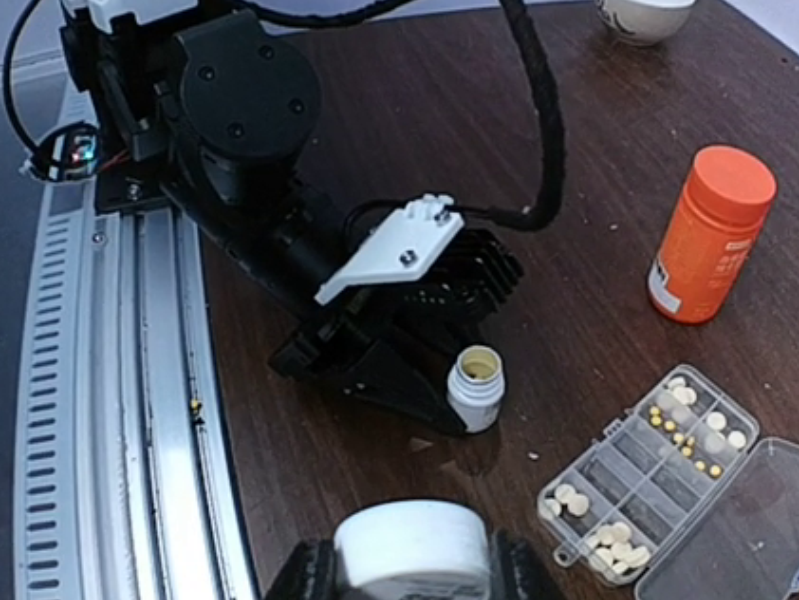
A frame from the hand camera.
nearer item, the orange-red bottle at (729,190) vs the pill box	The pill box.
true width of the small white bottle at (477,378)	2.8 cm.
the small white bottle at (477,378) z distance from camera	32.3 cm.
